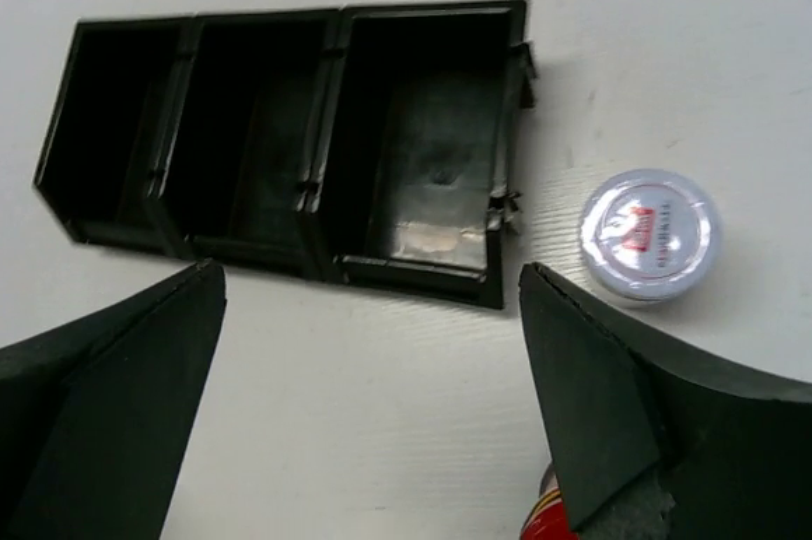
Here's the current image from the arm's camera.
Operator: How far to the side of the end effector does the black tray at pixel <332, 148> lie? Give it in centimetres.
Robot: For the black tray at pixel <332, 148>: 3.4 centimetres to the left.
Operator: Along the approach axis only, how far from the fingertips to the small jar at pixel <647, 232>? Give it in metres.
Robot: Around 0.071 metres to go.
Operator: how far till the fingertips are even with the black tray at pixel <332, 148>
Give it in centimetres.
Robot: 16.7 centimetres in the pointing direction.
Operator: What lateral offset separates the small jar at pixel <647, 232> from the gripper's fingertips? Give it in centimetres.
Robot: It's 12.2 centimetres to the right.
